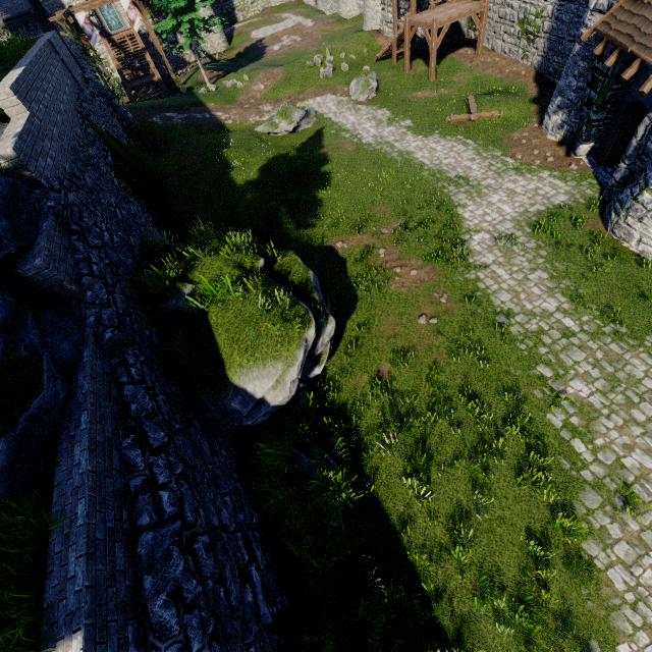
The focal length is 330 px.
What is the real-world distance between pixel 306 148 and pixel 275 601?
21723 mm

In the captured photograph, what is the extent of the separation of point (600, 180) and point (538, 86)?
9.88 meters

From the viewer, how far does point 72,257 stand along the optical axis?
294 inches

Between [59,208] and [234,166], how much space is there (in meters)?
11.1

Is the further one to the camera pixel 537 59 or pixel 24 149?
pixel 537 59

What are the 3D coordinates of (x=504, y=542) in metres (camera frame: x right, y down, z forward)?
(3.98, 4.81, 7.25)

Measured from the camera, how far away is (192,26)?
90.5 ft

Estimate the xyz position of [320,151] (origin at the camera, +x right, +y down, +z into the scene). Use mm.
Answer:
(-344, -10719, 20000)

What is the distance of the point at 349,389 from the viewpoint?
33.4ft

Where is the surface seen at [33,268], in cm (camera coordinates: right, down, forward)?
(-563, -111, 627)

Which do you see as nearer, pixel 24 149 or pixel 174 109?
pixel 24 149

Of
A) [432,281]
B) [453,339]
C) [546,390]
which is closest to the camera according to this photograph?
[546,390]

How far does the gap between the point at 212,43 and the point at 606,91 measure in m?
43.9

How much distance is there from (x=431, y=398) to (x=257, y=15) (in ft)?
193

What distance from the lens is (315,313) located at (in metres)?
8.90

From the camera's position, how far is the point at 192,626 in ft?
15.0

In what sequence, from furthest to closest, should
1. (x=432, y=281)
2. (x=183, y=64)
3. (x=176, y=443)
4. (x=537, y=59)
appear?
(x=183, y=64), (x=537, y=59), (x=432, y=281), (x=176, y=443)

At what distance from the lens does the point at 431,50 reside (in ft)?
70.2

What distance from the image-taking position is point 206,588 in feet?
16.8

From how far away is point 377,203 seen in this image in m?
15.5

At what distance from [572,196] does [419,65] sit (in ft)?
60.4

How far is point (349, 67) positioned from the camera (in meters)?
28.0
